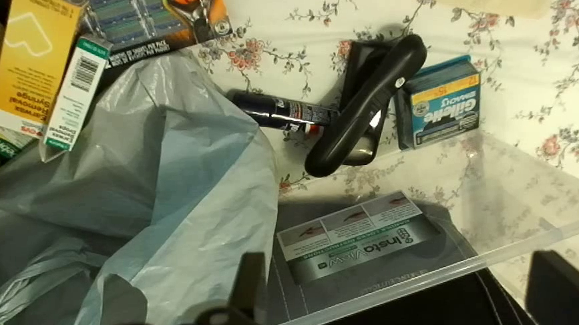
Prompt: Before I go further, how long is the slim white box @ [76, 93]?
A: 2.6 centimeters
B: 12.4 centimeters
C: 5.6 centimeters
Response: B

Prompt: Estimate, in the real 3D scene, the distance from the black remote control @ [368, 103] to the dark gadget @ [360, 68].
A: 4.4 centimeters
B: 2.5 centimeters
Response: A

